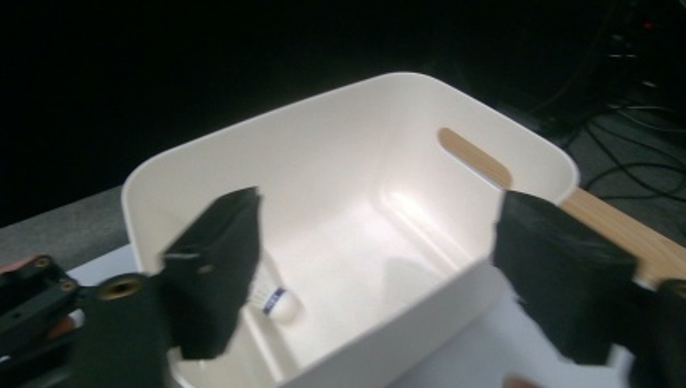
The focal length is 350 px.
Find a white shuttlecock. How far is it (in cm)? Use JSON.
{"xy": [277, 303], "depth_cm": 28.6}
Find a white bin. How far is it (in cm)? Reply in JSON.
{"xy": [379, 207], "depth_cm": 39.5}
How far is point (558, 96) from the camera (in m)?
1.267
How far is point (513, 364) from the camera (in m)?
0.277
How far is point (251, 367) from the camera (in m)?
0.277
